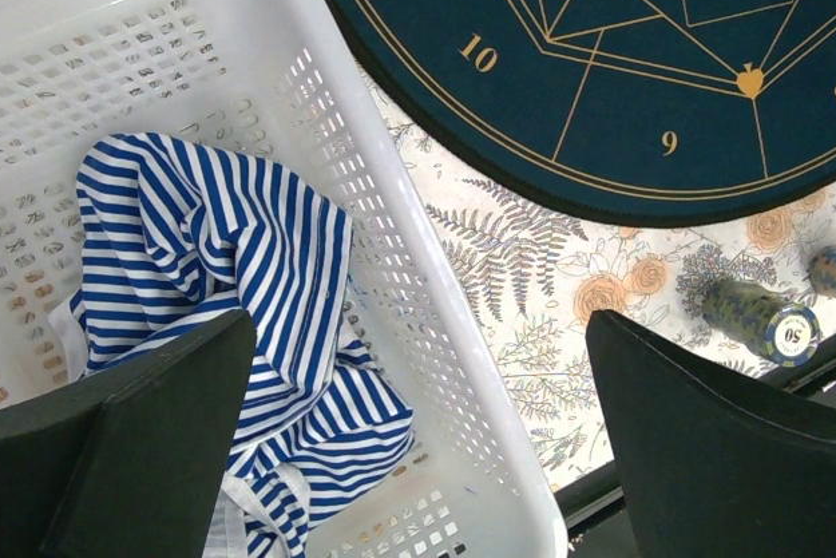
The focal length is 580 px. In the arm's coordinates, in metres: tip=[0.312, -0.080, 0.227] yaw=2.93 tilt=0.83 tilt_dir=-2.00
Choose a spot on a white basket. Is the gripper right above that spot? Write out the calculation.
White basket: pixel (186, 46)
Spot straight below the gripper: (355, 253)
Offset right in the picture ≈ -0.083 m
Offset up in the picture ≈ 0.104 m
Picture right, in the arm's axes = (cos(yaw), sin(yaw)) = (cos(2.93), sin(2.93)) = (-0.978, 0.210)
Picture up, in the arm's axes = (-sin(yaw), cos(yaw)) = (-0.210, -0.978)
Move = offset right × picture right + offset up × picture up = -0.083 × (-0.978, 0.210) + 0.104 × (-0.210, -0.978) = (0.059, -0.119) m
Target = tip + move = (0.312, -0.080) + (0.059, -0.119) = (0.371, -0.199) m
Distance to move = √(0.059² + (-0.119)²) = 0.133 m
Lined up (within 0.02 m)? 0.133 ≥ 0.02, so no
